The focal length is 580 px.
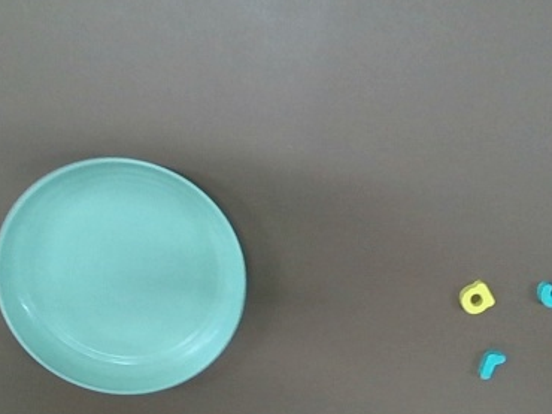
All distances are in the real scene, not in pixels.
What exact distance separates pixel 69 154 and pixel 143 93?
0.077 m

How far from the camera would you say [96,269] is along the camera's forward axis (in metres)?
0.465

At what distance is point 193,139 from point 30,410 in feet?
0.926

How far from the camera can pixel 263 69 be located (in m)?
0.443

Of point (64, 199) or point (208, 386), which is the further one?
point (208, 386)

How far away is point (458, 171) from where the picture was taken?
0.473 meters

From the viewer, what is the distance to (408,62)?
450 mm

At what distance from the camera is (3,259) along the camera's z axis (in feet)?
1.437

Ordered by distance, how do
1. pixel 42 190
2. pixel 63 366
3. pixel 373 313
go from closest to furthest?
pixel 42 190 → pixel 63 366 → pixel 373 313

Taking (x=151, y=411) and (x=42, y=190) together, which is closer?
(x=42, y=190)

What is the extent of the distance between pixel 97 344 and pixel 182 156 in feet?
0.577

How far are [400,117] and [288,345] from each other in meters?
0.211

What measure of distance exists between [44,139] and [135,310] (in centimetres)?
15.6

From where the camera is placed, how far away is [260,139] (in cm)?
45.5

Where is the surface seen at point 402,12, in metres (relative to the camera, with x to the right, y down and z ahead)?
(0.093, -0.144, 0.441)

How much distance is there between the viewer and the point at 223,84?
44.3cm

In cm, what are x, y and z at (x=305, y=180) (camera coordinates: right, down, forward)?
(2.2, -2.1, 46.5)

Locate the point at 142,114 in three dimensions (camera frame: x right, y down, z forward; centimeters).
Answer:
(-10.4, -7.1, 44.3)

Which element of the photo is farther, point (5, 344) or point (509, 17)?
point (5, 344)

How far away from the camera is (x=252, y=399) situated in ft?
1.664

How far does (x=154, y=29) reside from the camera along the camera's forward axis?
0.430 meters

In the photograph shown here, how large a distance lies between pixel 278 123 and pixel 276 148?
0.065ft

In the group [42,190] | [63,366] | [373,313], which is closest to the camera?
[42,190]
